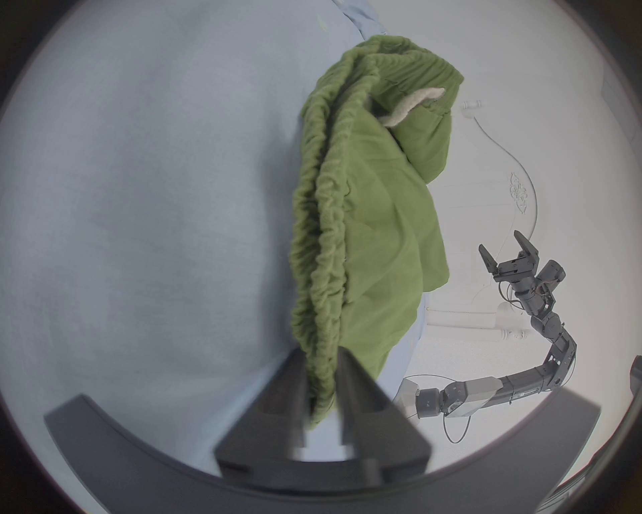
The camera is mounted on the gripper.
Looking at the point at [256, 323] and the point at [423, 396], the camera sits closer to the point at [256, 323].
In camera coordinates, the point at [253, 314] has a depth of 62 mm.
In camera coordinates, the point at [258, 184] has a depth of 62 mm.
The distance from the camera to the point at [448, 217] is 775 mm.
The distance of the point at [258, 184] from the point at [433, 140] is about 130 mm.
